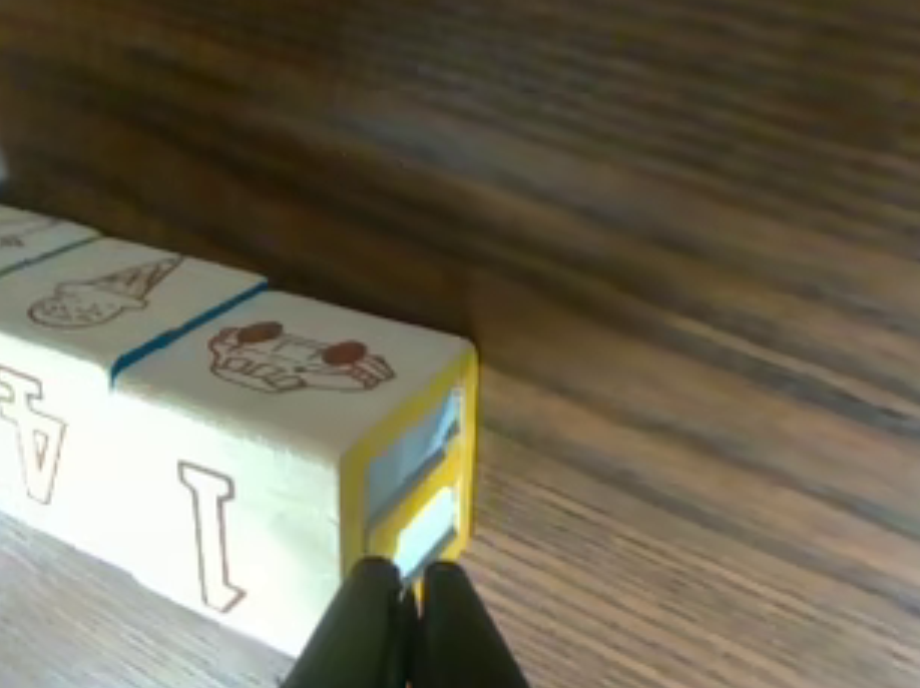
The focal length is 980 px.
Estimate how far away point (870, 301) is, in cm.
9.4
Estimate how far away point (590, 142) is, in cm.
10.3
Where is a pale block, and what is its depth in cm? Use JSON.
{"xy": [296, 449], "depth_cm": 9.7}
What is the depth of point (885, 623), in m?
0.102
